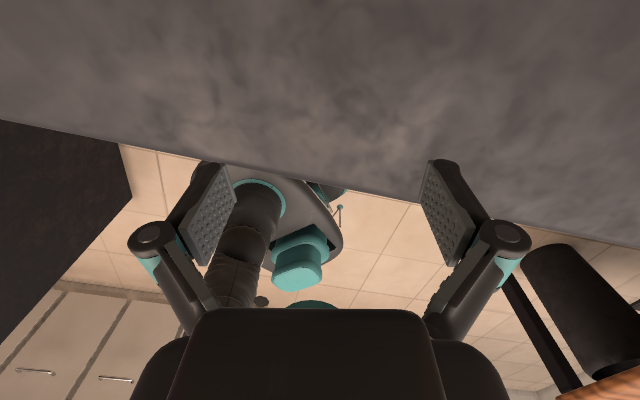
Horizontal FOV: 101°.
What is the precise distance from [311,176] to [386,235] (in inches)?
50.42

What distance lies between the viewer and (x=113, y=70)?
0.671 feet

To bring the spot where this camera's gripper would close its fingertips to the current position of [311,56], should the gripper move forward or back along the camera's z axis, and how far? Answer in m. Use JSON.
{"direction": "forward", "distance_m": 0.059}

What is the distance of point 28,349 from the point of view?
1482mm

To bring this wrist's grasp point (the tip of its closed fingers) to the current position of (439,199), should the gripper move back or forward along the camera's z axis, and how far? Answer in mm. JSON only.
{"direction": "back", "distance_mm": 22}

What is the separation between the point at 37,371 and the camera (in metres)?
1.362

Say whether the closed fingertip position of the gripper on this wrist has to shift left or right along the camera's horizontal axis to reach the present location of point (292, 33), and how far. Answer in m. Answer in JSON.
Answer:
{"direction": "left", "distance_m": 0.022}

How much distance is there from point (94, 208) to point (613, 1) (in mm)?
1426

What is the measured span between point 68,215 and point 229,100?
110.7cm

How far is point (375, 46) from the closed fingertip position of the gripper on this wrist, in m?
0.119

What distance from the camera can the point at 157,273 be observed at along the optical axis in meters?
0.092

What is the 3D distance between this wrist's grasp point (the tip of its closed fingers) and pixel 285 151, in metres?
0.120

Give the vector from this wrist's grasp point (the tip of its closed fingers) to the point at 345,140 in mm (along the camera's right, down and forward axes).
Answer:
(20, -43, 102)

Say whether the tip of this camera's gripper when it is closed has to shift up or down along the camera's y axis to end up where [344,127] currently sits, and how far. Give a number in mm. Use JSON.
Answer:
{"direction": "up", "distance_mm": 52}

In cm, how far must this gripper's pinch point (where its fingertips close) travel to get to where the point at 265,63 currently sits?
12.0

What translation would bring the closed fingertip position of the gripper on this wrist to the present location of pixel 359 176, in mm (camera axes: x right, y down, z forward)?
(36, -13, 126)

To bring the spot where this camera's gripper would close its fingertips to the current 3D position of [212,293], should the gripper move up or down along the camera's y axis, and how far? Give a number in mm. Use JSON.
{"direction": "down", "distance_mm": 38}

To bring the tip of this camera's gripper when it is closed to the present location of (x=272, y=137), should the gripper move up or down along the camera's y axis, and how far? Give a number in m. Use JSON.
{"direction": "up", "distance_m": 0.046}

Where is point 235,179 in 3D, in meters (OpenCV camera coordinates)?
(-0.234, -0.057, 0.737)

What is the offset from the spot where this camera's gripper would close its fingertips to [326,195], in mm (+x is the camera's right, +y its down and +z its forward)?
(23, -8, 933)
